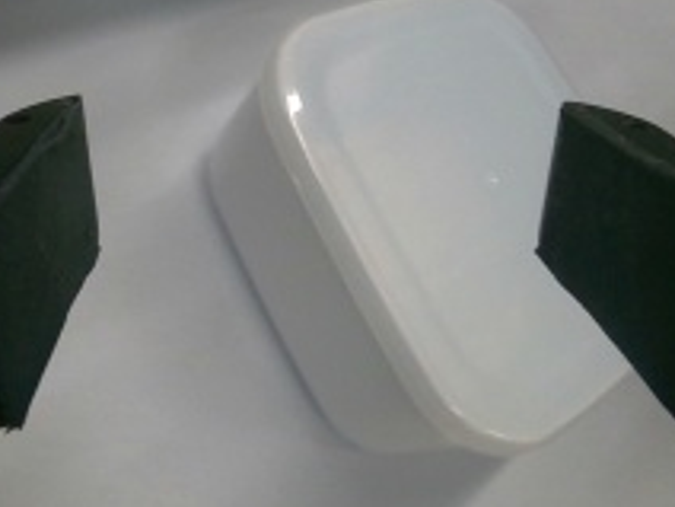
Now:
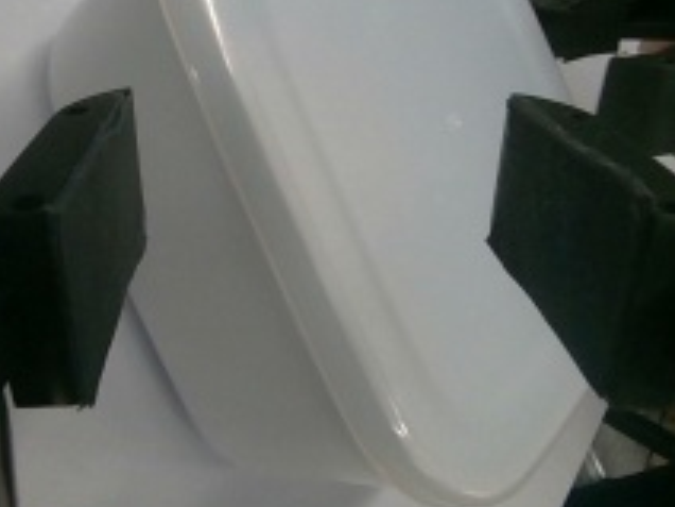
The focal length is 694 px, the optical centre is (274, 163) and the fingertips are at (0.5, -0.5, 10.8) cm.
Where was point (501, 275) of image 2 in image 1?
[551, 286]
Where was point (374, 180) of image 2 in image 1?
[424, 227]
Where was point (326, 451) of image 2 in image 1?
[413, 427]
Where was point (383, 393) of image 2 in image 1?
[433, 377]
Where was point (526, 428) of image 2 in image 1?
[566, 401]
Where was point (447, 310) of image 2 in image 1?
[491, 318]
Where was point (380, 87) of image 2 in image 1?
[429, 159]
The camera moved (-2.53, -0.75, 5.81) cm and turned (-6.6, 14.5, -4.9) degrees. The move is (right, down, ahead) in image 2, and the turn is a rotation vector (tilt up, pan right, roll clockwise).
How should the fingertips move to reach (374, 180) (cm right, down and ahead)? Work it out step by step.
Same point in image 1: (424, 227)
Lens distortion: small
Without the rotation = (424, 227) rotated by (6.6, -14.5, 4.9) degrees = (243, 151)
Parallax in x = 243 - 374 = -131 px
Pixels from centre = 243 - 274 = -31 px
Depth = (focal length * move right - pixels from centre * move ahead) / parallax = (694 * (-2.53) - (-31) * 5.81) / (-131) = (-1755.82 - (-180.11)) / (-131) = -1575.71 / (-131) = 12.0 cm
Right of the camera = (x - centre x) * depth / focal length = (374 - 274) * 12.0 / 694 = 1.7 cm
Down from the camera = (y - centre y) * depth / focal length = (180 - 163) * 12.0 / 694 = 0.3 cm
From the fingertips = (right, down, depth) - fingertips = (1.7, 0.3, 12.0) - (0.5, -0.5, 10.8) = (1.2, 0.8, 1.2) cm
If I closed now, would that point be between the fingertips? maybe
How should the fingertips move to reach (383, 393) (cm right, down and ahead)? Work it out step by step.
Same point in image 1: (433, 377)
Lens distortion: small
Without the rotation = (433, 377) rotated by (6.6, -14.5, 4.9) degrees = (238, 293)
Parallax in x = 238 - 383 = -145 px
Pixels from centre = 238 - 274 = -36 px
Depth = (focal length * move right - pixels from centre * move ahead) / parallax = (694 * (-2.53) - (-36) * 5.81) / (-145) = (-1755.82 - (-209.16)) / (-145) = -1546.66 / (-145) = 10.7 cm
Right of the camera = (x - centre x) * depth / focal length = (383 - 274) * 10.7 / 694 = 1.7 cm
Down from the camera = (y - centre y) * depth / focal length = (393 - 163) * 10.7 / 694 = 3.5 cm
From the fingertips = (right, down, depth) - fingertips = (1.7, 3.5, 10.7) - (0.5, -0.5, 10.8) = (1.2, 4.0, -0.1) cm
If I closed now, would that point be between the fingertips? no
